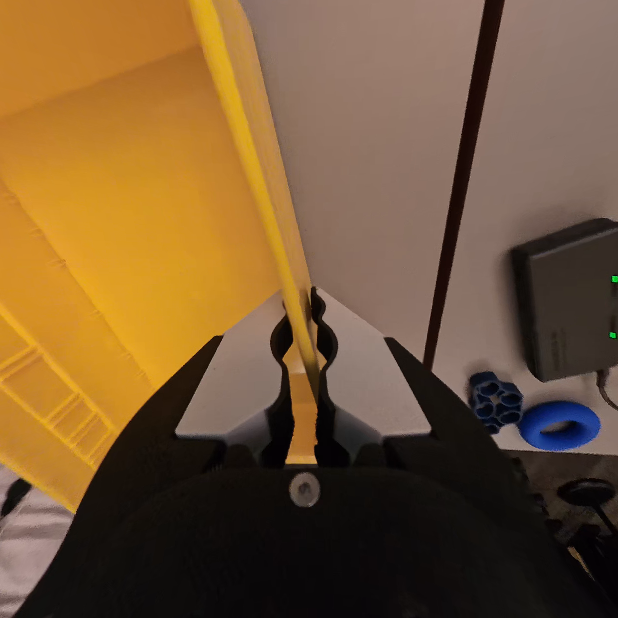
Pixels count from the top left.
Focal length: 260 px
**Using depth, how far is the drawer at (x=134, y=217) from point (x=550, y=471)?**
80.8 inches

**Using depth, how far is the blue knob at (x=495, y=401) from point (x=516, y=180)?**
8.5 inches

**Using depth, how far is point (x=448, y=87) from point (x=493, y=420)?**
11.8 inches

